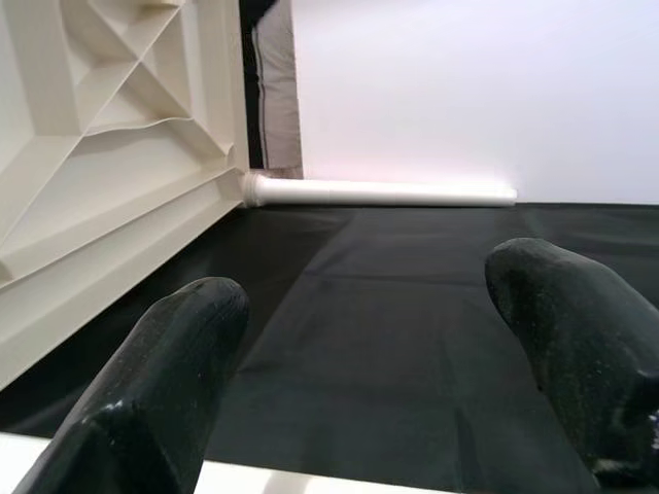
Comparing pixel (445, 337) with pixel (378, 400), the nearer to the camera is pixel (378, 400).
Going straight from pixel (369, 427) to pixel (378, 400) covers 2.1 centimetres.
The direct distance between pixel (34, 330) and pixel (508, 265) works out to 26.6 centimetres.
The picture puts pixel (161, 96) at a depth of 36.0 centimetres.
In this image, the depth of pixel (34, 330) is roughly 24.4 centimetres.
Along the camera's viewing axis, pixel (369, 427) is 20.4 centimetres out.
